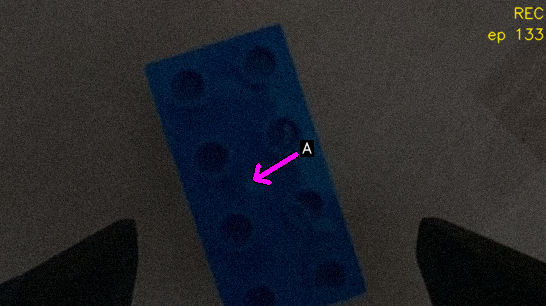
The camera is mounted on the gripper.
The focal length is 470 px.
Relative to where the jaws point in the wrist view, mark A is 16 mm up.
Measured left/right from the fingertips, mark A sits 5 mm left.
